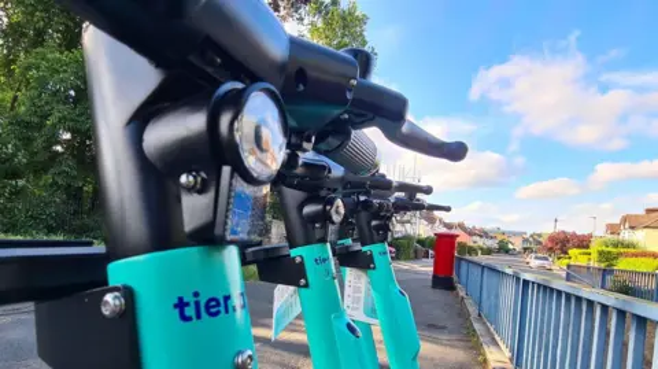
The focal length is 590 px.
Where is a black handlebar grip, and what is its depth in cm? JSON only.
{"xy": [425, 141], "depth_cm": 64.2}
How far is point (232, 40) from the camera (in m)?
0.367
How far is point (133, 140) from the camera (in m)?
0.377
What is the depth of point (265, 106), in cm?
36.7
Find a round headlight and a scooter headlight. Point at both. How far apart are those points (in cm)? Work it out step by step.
Round headlight: pixel (261, 136), depth ≈ 36.5 cm
Scooter headlight: pixel (251, 129), depth ≈ 36.0 cm
Gap across the image ≈ 0.6 cm
Depth gap = 36.5 - 36.0 = 0.5 cm
Distance = √(gap across the image² + depth gap²) = √(0.6² + 0.5²) = 0.8 cm
